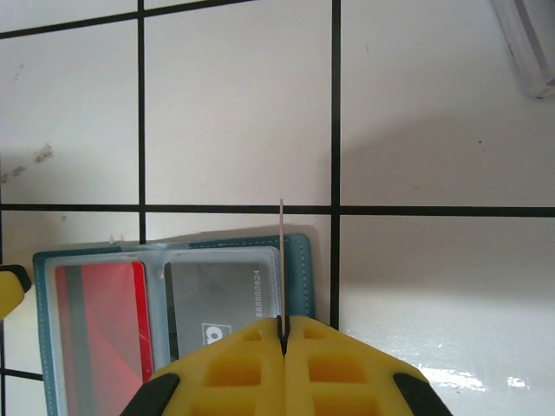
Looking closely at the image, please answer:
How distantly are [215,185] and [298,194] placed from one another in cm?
4.1

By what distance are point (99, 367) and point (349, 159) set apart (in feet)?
0.54

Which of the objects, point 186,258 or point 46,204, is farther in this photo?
point 46,204

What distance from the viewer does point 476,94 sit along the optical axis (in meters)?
0.14

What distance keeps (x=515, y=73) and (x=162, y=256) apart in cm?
17.5

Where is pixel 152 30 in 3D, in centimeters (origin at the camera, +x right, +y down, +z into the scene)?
(-6.4, -9.2, 17.3)

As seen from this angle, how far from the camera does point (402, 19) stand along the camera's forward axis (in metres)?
0.14

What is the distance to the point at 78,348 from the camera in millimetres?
180

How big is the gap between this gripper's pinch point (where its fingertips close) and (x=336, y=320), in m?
0.07

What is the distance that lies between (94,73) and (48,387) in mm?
178

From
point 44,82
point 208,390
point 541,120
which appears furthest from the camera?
point 44,82

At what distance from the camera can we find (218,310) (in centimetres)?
16.3

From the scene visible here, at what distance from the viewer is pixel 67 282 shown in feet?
0.59

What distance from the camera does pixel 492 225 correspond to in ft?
0.45

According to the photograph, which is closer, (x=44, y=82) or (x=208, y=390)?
(x=208, y=390)

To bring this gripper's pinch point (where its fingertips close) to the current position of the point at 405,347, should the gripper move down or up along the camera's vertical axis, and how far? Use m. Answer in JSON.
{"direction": "down", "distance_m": 0.024}

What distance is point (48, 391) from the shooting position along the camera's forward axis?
0.19m

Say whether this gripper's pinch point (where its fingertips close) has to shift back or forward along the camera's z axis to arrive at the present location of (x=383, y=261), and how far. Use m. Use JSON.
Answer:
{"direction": "forward", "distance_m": 0.055}

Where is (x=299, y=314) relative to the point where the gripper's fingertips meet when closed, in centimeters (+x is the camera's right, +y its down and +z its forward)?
(0.8, 1.2, 6.2)

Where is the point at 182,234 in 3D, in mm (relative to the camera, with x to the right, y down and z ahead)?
(-48, 11, 172)

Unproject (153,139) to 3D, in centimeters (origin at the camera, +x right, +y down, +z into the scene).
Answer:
(-6.4, -3.7, 17.5)

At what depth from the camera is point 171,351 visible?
0.17m

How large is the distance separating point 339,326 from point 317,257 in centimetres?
3.2

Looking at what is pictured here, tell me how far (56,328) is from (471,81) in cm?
23.5

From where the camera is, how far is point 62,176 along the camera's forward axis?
191 mm

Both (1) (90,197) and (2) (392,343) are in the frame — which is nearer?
(2) (392,343)

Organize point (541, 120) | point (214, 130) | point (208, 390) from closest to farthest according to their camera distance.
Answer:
point (208, 390), point (541, 120), point (214, 130)
